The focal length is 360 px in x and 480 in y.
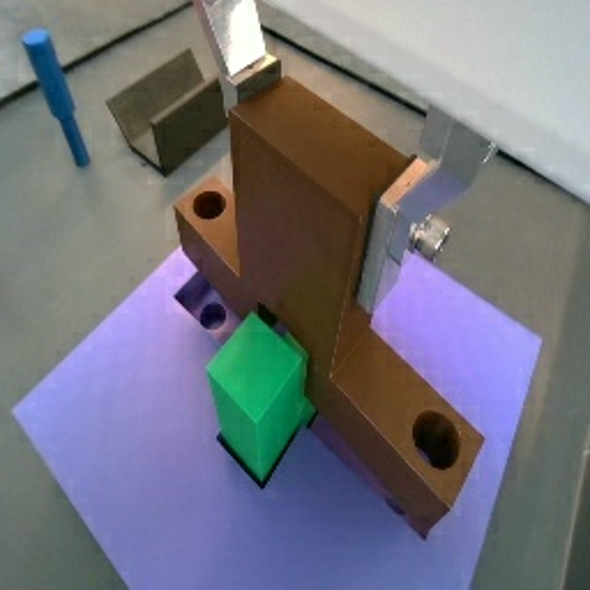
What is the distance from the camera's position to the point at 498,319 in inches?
9.37

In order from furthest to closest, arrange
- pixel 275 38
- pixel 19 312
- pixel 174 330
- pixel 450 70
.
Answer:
pixel 275 38 > pixel 19 312 > pixel 174 330 > pixel 450 70

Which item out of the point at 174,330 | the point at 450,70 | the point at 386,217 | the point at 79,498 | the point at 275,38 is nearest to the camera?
the point at 450,70

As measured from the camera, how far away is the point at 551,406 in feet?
0.88

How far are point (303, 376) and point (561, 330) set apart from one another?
0.26 metres

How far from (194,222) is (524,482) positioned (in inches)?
9.85

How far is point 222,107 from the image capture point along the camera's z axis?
408 millimetres

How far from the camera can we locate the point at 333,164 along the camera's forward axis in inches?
4.80

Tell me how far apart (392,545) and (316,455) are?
0.05 meters

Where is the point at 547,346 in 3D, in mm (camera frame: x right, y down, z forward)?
(212, 30, 292)

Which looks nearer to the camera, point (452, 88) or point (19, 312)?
point (452, 88)

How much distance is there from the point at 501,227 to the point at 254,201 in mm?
308

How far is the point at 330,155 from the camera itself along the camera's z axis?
0.12m

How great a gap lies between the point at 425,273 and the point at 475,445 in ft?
0.39

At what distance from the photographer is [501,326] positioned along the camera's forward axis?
23.6 centimetres

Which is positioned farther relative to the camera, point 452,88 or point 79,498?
point 79,498

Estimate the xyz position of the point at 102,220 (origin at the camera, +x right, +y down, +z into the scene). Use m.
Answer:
(-0.181, -0.057, 0.349)

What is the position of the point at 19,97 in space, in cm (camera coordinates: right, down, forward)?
(-33.7, -18.8, 44.9)

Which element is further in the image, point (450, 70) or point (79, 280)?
point (79, 280)

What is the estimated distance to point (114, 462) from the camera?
0.616ft

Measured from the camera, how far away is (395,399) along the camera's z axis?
0.536ft

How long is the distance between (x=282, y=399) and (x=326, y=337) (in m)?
0.03

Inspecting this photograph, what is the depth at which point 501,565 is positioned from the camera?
21.7cm
